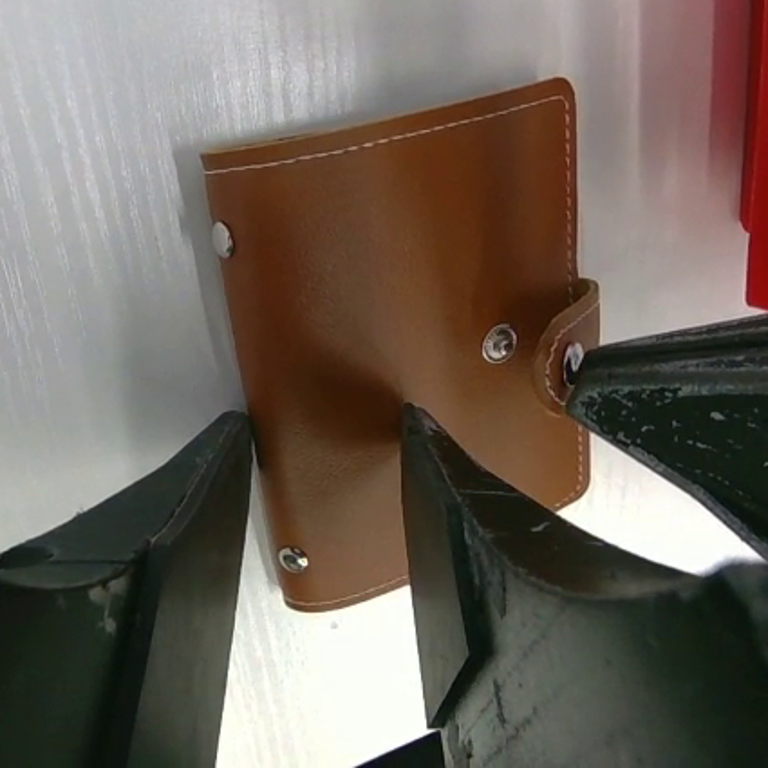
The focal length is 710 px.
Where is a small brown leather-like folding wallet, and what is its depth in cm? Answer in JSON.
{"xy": [398, 252], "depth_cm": 13.6}
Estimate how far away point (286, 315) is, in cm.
13.4
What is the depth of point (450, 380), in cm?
15.0
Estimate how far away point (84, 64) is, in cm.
12.0
